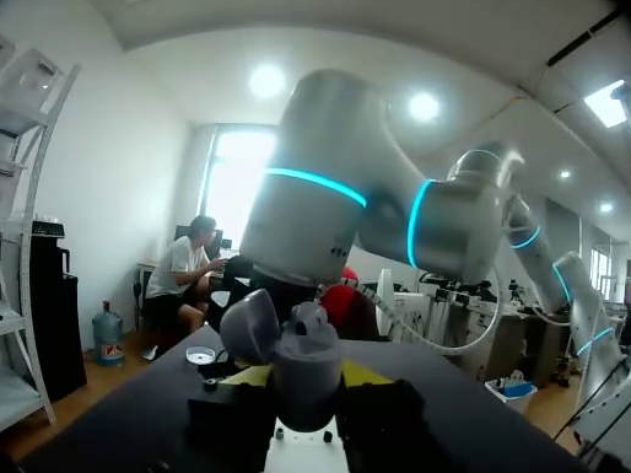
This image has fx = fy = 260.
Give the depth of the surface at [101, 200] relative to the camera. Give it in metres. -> 1.527 m or so.
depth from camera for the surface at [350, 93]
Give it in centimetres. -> The camera is 19.8 cm from the surface at [350, 93].
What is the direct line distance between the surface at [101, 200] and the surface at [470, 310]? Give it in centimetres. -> Straight line: 305.2 cm.
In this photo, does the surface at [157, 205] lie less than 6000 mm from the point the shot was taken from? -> yes
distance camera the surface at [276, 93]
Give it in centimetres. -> About 234.2 cm.
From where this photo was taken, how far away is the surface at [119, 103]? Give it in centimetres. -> Roughly 150.2 cm from the viewpoint.
